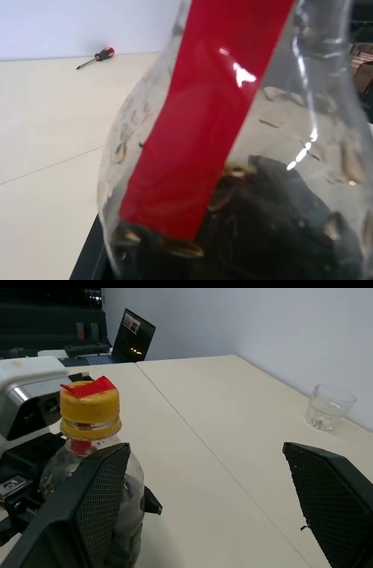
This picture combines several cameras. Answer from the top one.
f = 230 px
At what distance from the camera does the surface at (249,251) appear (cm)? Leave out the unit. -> 7.2
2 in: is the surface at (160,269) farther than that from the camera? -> Yes.
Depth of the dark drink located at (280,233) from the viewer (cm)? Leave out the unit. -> 7.9
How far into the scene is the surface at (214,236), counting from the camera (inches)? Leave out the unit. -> 2.9
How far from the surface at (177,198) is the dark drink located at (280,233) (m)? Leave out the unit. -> 0.038
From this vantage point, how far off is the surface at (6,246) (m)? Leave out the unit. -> 0.193
